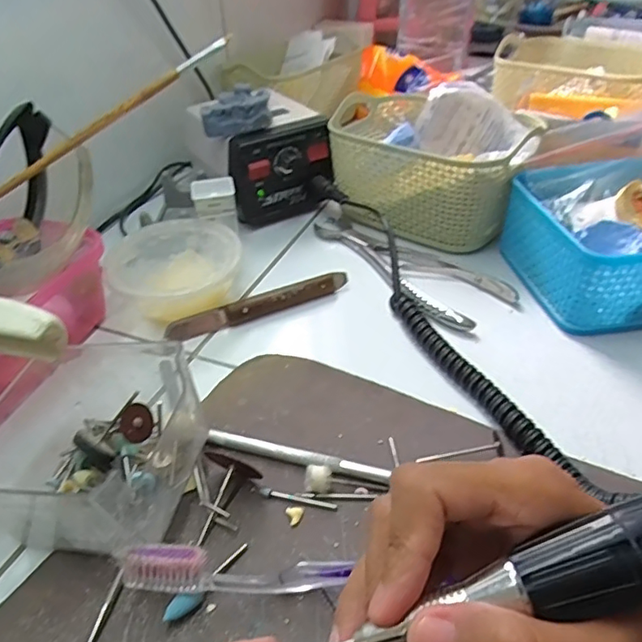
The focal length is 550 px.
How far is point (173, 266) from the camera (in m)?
0.409
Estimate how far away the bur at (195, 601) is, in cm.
25.7
